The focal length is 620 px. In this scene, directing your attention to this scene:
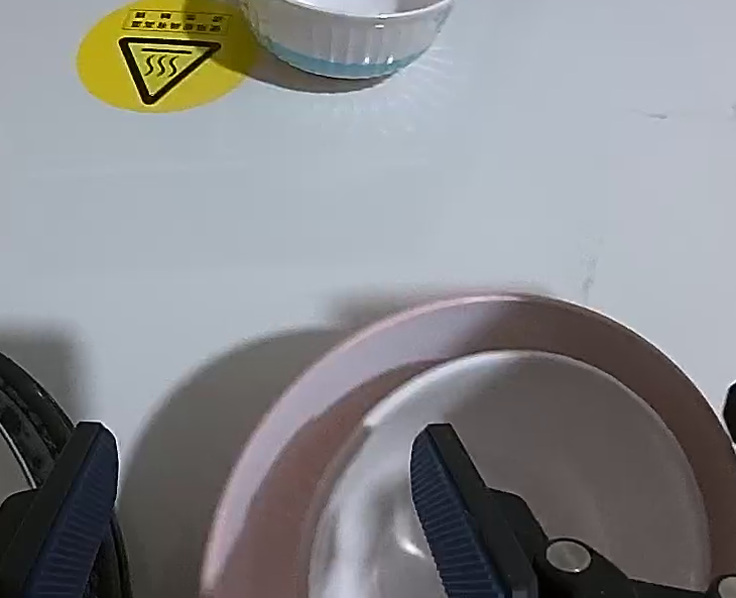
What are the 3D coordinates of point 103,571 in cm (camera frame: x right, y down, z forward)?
(-7.7, 8.4, 16.3)

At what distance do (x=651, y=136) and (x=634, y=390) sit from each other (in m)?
0.22

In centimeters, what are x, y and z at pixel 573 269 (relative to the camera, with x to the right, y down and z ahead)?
(9.5, -1.3, 27.5)

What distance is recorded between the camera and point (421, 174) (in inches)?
11.17

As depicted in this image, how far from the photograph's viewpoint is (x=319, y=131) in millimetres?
285

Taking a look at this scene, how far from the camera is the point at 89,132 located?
0.867 feet

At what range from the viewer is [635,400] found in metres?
0.16

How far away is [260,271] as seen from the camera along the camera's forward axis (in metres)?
0.25

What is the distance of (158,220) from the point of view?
25.0 centimetres

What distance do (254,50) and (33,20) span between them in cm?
13.6

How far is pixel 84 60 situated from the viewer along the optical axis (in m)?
0.29

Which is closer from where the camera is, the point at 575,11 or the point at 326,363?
the point at 326,363

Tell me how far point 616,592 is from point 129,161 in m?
0.26

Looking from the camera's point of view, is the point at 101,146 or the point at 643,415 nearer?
the point at 643,415

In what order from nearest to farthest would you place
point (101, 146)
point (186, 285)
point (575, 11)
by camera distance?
point (186, 285) < point (101, 146) < point (575, 11)

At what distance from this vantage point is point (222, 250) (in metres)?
0.25

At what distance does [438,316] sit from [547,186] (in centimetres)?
16.4

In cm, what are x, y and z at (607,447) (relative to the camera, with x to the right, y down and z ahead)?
(6.9, 4.2, 16.4)

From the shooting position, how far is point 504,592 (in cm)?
7.6

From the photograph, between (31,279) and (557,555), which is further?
(31,279)

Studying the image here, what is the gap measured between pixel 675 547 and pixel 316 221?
188mm

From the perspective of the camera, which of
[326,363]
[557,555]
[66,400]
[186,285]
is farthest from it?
[186,285]

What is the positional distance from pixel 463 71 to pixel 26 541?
312 millimetres
